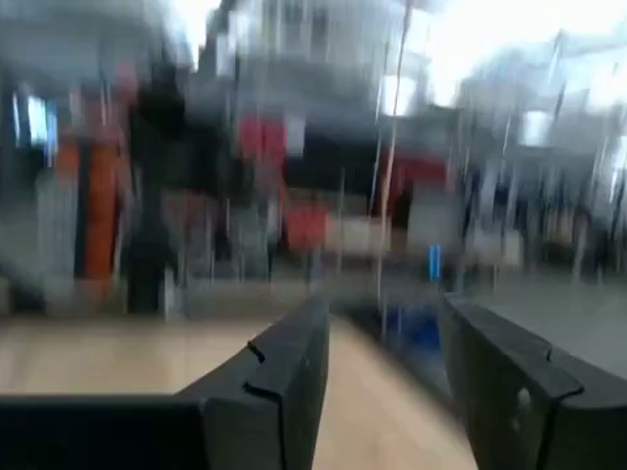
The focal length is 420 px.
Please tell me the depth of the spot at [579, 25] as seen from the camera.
It's 350.3 cm away.

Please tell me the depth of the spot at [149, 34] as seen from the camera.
It's 361.9 cm away.

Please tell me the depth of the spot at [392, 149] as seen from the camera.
It's 369.7 cm away.

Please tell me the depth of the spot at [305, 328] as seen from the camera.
It's 8.2 cm away.

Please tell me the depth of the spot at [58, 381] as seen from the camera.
It's 51.4 cm away.

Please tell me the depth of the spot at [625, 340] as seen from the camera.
It's 330.7 cm away.

